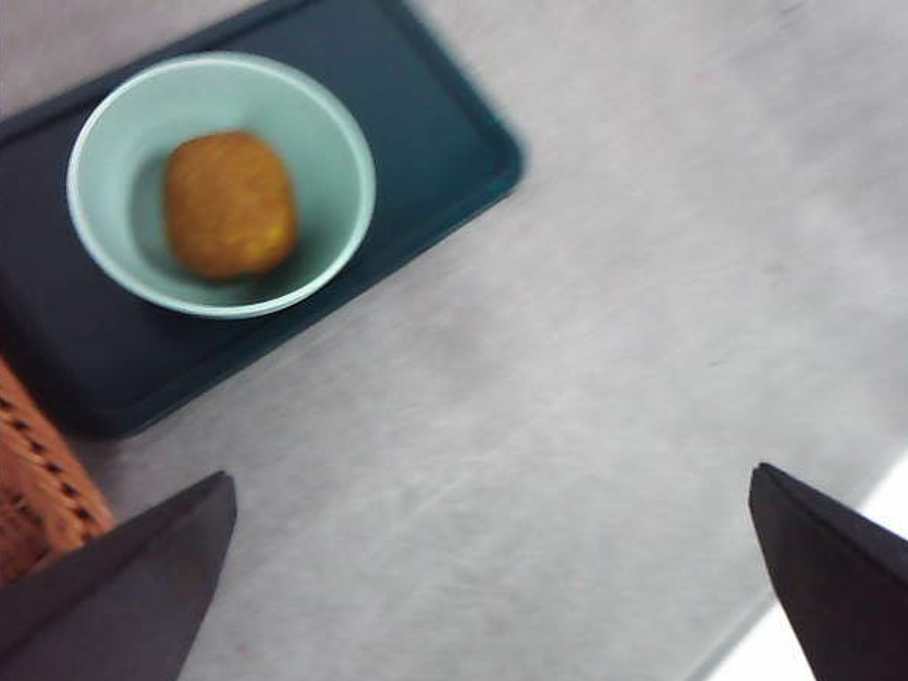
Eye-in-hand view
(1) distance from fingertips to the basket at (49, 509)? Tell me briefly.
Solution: Straight-line range from the fingertips to the basket: 8.5 inches.
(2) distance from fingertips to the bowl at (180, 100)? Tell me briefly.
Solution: Straight-line range from the fingertips to the bowl: 11.2 inches.
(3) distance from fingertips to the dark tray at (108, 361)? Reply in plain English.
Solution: Straight-line range from the fingertips to the dark tray: 10.4 inches.
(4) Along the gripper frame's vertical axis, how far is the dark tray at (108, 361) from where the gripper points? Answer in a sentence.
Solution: In the gripper frame, the vertical correction needed to align with the dark tray at (108, 361) is 2.3 inches down.
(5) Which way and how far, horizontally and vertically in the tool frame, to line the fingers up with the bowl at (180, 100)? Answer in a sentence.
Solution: Aligning the claw with the bowl at (180, 100) in the gripper's frame takes 5.9 inches left and 2.1 inches up.
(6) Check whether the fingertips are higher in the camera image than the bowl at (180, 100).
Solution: No.
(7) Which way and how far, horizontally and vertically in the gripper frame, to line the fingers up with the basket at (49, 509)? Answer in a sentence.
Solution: To center the basket at (49, 509) on the tool axis, the gripper moves 6.5 inches left and 3.3 inches down.
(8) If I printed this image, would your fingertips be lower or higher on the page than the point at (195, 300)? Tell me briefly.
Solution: In the image, the fingertips appear lower than the point at (195, 300).
